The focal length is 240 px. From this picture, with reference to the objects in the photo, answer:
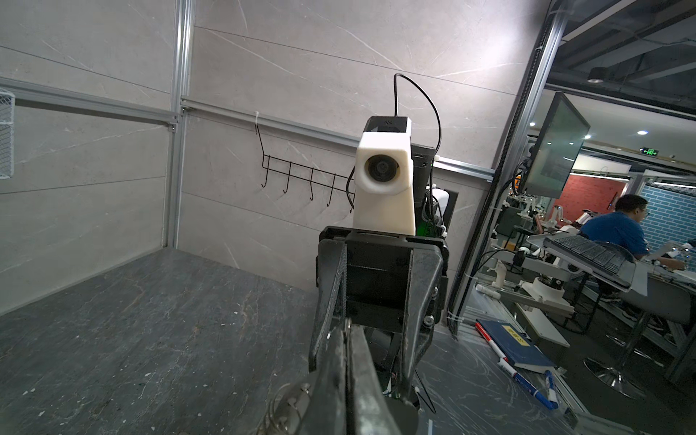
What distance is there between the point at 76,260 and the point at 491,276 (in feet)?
4.876

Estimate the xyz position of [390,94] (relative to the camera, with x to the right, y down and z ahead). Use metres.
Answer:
(0.127, -0.307, 0.718)

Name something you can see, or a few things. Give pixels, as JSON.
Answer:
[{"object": "chain", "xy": [286, 406]}]

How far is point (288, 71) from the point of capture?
751mm

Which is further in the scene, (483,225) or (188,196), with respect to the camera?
(188,196)

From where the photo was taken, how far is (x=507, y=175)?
2.215ft

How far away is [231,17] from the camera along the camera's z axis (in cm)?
74.9

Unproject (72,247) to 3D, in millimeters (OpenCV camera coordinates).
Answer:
(-686, 98, 606)

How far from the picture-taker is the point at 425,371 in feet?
1.967

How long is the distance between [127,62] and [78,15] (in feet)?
0.380

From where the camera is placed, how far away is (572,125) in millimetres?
594

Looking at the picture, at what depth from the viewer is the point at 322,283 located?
0.148 meters

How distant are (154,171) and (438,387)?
991 millimetres

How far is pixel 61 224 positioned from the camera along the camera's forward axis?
1.891ft

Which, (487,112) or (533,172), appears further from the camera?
(487,112)

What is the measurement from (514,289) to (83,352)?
148.7 centimetres

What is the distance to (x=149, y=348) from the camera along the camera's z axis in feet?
1.612
